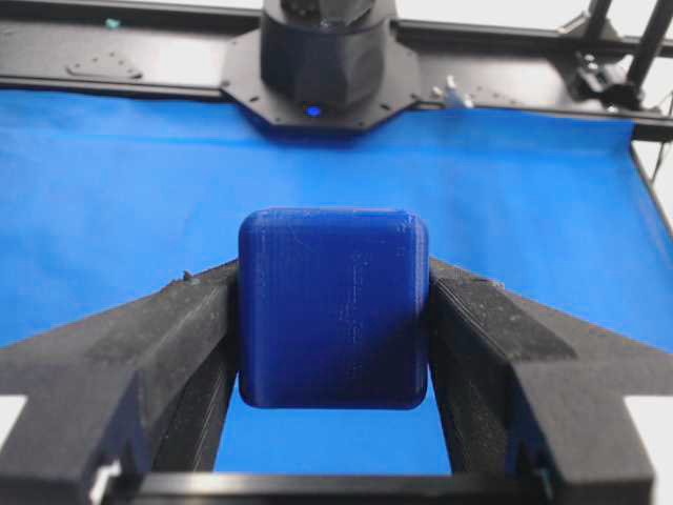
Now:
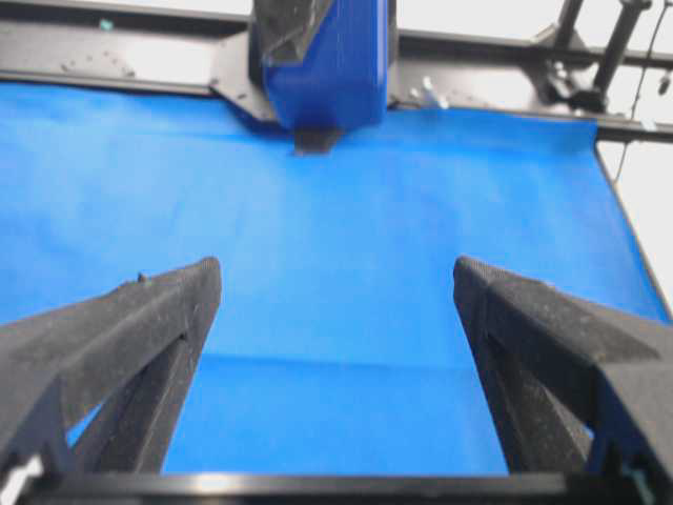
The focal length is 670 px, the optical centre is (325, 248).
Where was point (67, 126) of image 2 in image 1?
[72, 135]
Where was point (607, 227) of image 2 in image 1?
[647, 236]
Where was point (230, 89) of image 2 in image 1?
[242, 92]
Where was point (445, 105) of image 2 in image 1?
[469, 104]
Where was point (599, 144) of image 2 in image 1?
[636, 144]
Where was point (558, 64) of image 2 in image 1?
[590, 56]
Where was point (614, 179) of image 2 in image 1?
[651, 180]
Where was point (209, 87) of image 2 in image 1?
[220, 90]
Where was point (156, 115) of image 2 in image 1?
[164, 121]
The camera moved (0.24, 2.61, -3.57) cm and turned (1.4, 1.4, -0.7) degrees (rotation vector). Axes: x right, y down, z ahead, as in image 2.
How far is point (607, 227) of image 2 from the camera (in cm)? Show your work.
Match in image 1: (647, 236)
Lens distortion: small
With the camera's turn undone = (647, 236) rotated by (-1.4, -1.4, 0.7) degrees = (627, 256)
Disparity in y = 256 − 227 = 29 px
Pixels from centre = 256 − 248 = 8 px
Depth = (focal length × move down − pixels from centre × move ahead) ÷ disparity = (670 × 2.61 − 8 × (-3.57)) ÷ 29 = (1748.7 − (-28.56)) ÷ 29 = 1777.26 ÷ 29 = 61.3 cm
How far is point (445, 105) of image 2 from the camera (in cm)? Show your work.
Match in image 1: (469, 104)
Lens distortion: small
With the camera's turn undone = (469, 104) rotated by (-1.4, -1.4, 0.7) degrees = (453, 123)
Disparity in y = 123 − 105 = 18 px
Pixels from centre = 123 − 248 = -125 px
Depth = (focal length × move down − pixels from centre × move ahead) ÷ disparity = (670 × 2.61 − (-125) × (-3.57)) ÷ 18 = (1748.7 − 446.25) ÷ 18 = 1302.45 ÷ 18 = 72.4 cm
